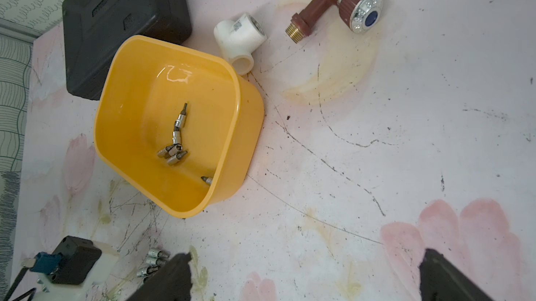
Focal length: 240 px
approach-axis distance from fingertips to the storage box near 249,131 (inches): 6.8
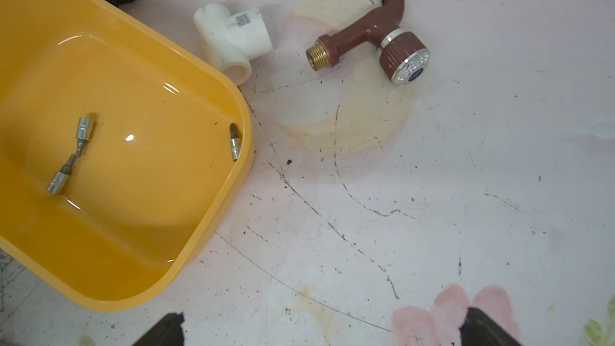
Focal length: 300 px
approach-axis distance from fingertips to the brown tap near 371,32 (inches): 8.7
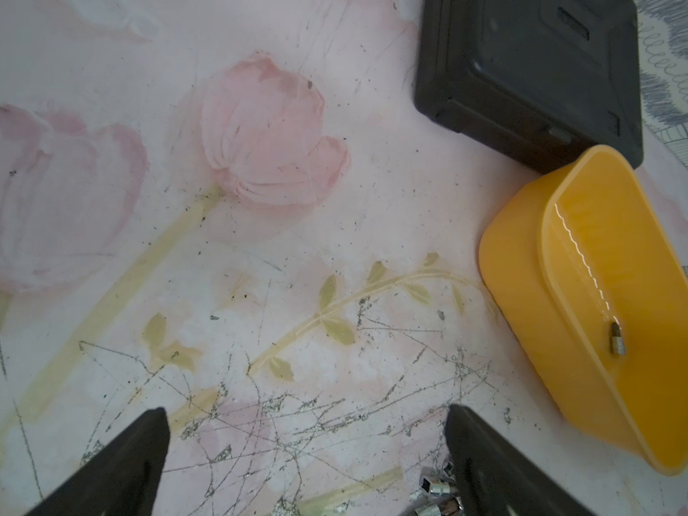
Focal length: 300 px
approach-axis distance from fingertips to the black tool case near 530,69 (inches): 8.1
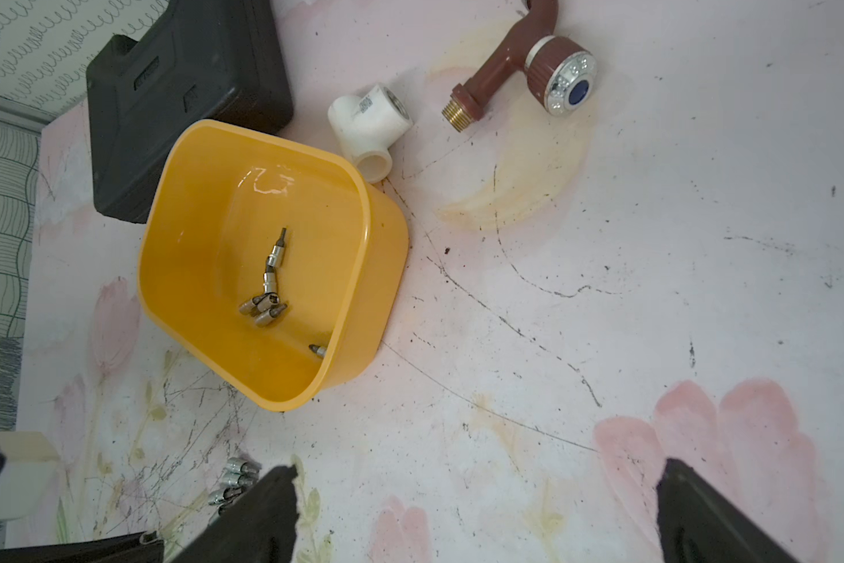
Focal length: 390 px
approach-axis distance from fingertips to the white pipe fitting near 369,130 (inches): 9.3
